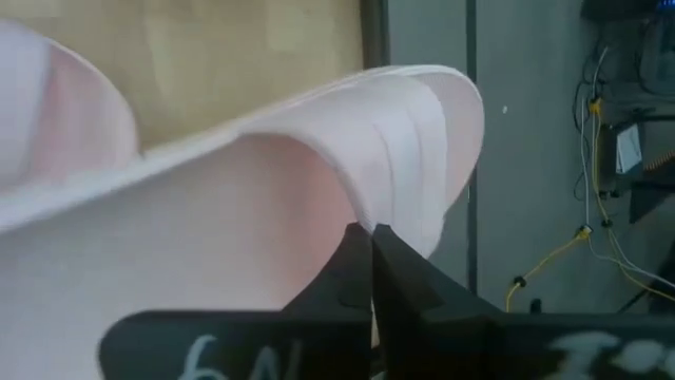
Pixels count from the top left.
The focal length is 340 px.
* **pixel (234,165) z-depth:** 14.5 cm
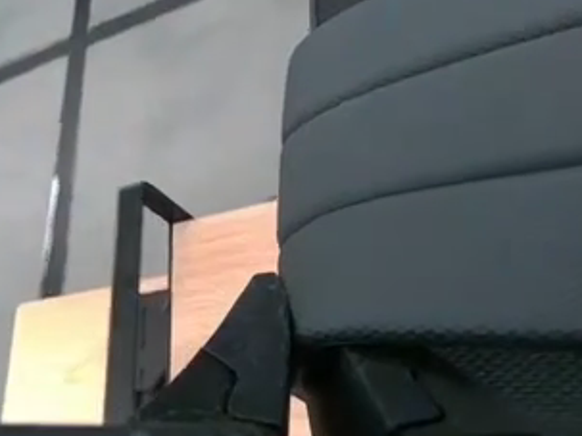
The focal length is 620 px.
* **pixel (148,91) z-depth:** 164.5 cm
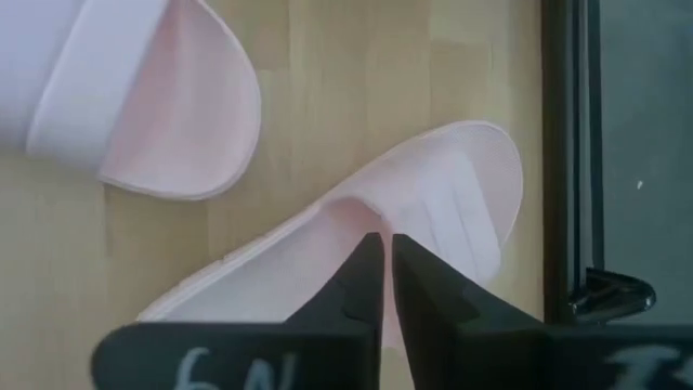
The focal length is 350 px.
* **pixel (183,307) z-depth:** 17.5 cm
